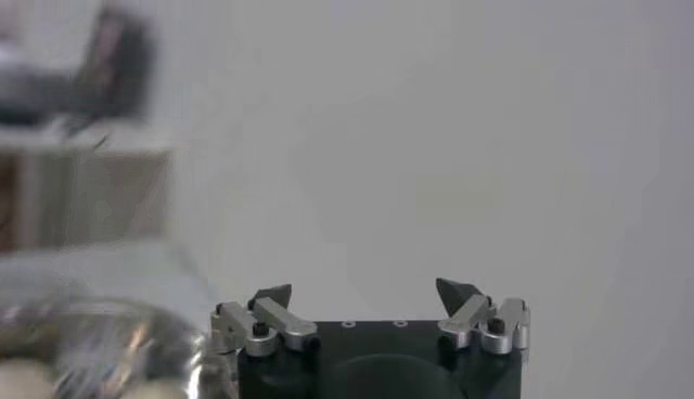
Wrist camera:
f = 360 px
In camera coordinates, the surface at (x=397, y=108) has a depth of 433 mm.
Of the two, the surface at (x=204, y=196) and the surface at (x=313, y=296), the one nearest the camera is the surface at (x=313, y=296).
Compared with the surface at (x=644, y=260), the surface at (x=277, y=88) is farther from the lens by 286 mm.
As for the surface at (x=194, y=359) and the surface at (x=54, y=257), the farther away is the surface at (x=54, y=257).
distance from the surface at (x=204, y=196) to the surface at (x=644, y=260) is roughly 708 mm
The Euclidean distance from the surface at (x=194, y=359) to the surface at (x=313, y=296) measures 210 mm.
